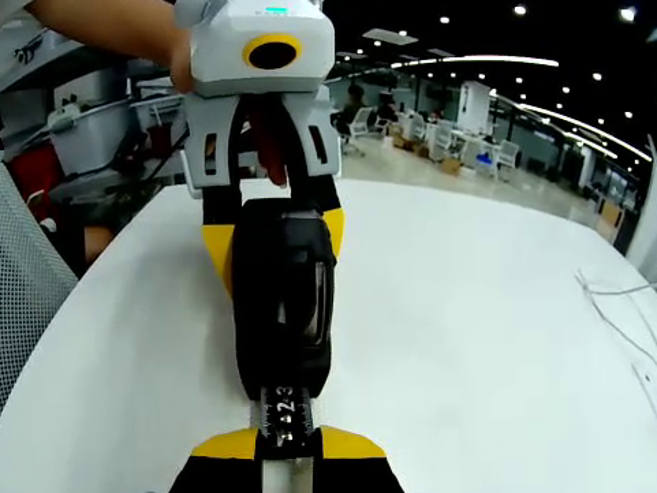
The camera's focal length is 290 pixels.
The scene depth at the case @ (283,294) is 4.8 in.
Between the spot at pixel (73,428) and the case @ (283,294), the distance is 5.9 in.
The scene depth at the spot at pixel (310,124) is 6.8 in.
Looking through the camera, the spot at pixel (411,325) is about 7.9 in away.
The spot at pixel (105,402) is at a depth of 4.5 in.
